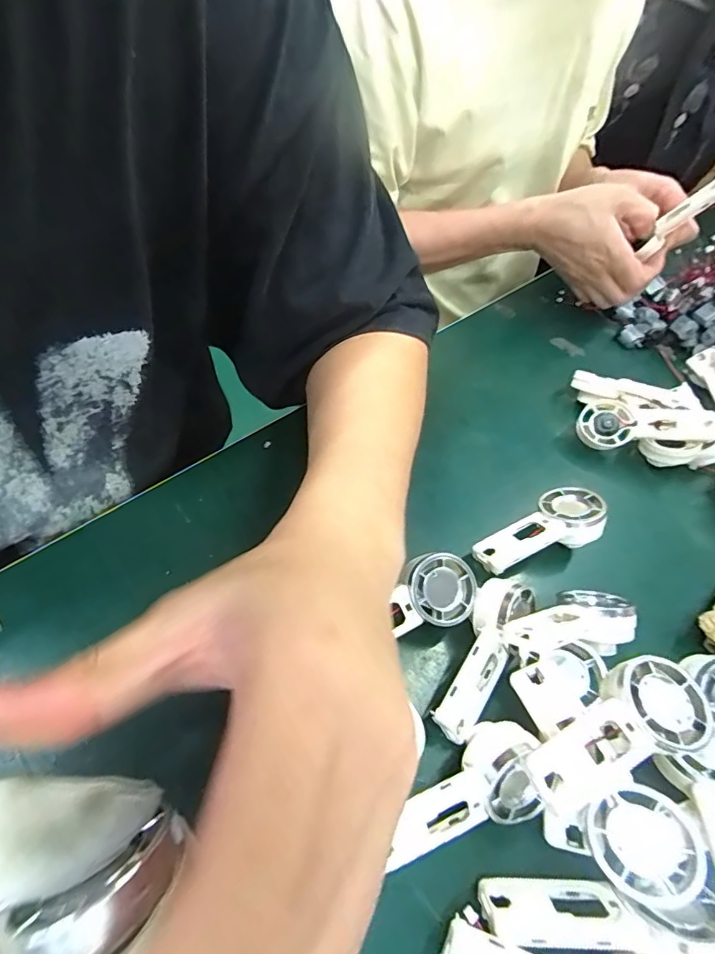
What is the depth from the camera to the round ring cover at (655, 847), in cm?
19.2
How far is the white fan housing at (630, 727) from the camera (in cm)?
21.3
